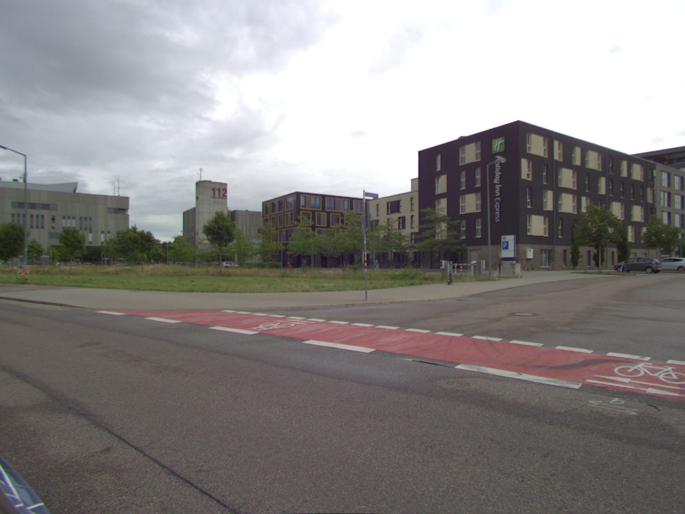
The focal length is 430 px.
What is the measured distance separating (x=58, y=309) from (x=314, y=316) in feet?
30.6

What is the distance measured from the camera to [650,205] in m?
65.7

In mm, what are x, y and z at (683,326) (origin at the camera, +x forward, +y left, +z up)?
(8585, -6807, -1350)

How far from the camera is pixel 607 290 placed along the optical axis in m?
18.9

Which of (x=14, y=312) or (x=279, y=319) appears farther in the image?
(x=14, y=312)

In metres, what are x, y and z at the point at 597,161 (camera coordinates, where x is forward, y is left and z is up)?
(57.08, -33.91, 12.35)

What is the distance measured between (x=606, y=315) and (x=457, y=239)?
146ft

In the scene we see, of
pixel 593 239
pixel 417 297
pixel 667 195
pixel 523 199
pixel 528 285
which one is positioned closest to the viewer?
pixel 417 297

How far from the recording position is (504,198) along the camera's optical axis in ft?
158

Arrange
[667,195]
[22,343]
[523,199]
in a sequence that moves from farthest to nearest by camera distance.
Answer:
[667,195], [523,199], [22,343]

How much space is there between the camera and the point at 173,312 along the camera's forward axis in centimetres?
1252

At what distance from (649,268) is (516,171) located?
15.6 metres

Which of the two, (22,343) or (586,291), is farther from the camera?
(586,291)

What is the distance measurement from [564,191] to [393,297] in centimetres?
4442

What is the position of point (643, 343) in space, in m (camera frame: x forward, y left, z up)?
(6.63, -4.64, -1.30)

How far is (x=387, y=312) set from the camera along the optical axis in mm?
11573

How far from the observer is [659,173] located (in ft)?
223

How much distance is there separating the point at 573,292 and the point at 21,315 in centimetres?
1956

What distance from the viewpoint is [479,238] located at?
5108 centimetres

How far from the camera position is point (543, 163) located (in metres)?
49.8

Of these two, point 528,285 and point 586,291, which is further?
point 528,285

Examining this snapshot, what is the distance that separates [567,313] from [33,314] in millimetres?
15182

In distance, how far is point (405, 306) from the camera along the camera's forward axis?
516 inches
